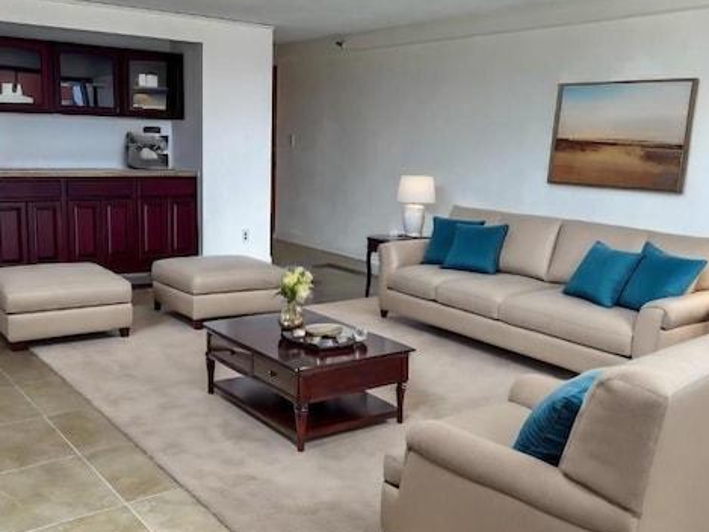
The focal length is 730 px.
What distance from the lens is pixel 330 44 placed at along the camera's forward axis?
26.4ft

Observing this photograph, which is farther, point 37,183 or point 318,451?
point 37,183

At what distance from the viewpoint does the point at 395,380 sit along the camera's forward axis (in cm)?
351

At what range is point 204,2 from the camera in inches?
236

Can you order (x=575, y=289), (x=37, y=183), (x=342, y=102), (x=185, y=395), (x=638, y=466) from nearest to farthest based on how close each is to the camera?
1. (x=638, y=466)
2. (x=185, y=395)
3. (x=575, y=289)
4. (x=37, y=183)
5. (x=342, y=102)

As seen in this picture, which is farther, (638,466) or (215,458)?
(215,458)

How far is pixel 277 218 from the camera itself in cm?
941

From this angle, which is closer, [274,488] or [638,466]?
[638,466]

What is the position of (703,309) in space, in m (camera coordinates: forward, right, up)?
(4.24, 1.99, -0.25)

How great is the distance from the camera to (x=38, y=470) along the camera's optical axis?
2951 mm

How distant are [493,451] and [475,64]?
5.04m

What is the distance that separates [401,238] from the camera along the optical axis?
20.7ft

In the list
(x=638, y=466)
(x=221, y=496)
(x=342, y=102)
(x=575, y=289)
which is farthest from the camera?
(x=342, y=102)

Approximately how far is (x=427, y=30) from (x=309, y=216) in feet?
9.13

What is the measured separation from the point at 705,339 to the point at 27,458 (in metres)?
2.63

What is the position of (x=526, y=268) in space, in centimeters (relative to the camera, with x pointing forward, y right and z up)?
(532, 124, -2)

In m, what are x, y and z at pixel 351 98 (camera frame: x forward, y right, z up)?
(7.93, -0.04, 1.81)

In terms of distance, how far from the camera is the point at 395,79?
733 centimetres

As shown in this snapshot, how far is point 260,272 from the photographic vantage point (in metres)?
5.37

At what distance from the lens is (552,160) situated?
19.3ft

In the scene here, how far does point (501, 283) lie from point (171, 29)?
3.82m

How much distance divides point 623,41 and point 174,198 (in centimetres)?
410

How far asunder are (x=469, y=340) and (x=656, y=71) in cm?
229
